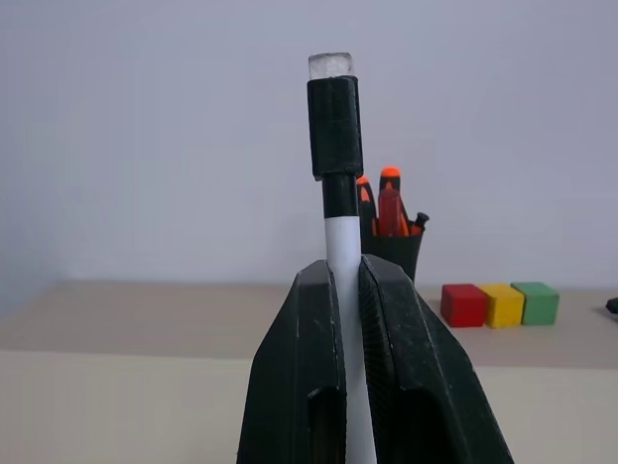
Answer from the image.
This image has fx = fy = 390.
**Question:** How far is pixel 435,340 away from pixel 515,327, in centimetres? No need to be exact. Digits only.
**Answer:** 45

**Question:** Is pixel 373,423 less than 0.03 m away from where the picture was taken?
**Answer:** no

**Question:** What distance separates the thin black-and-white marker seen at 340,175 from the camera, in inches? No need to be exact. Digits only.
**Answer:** 4

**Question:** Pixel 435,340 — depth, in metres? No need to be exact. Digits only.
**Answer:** 0.07

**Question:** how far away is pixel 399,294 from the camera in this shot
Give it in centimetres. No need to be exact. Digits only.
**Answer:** 8

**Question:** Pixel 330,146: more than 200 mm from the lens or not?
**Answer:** no

